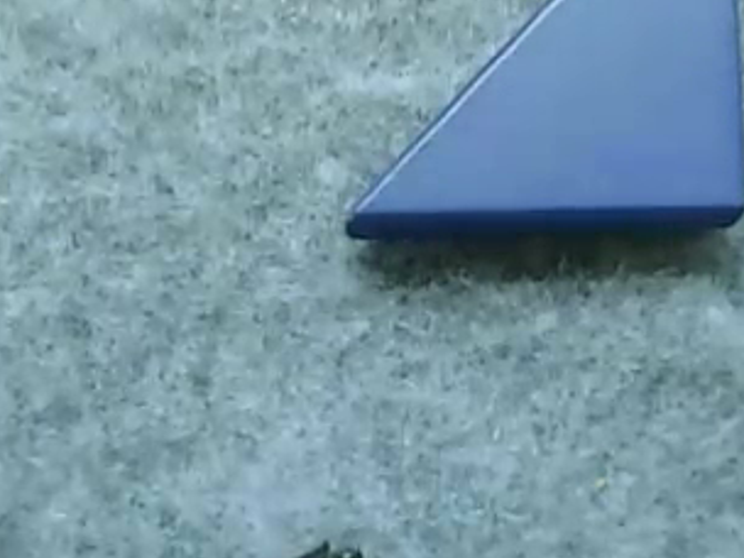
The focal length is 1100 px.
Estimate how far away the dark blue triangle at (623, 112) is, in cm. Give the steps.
True size ≈ 3.3 cm
Endpoints: (529, 23), (735, 218)
Apparent size = √((735 − 529)² + (218 − 23)²) = 284 px
Distance = focal length × true size / apparent size = 1100 × 3.3 / 284 = 12.8 cm
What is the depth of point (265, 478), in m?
0.136
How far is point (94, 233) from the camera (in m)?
0.141
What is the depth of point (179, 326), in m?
0.139
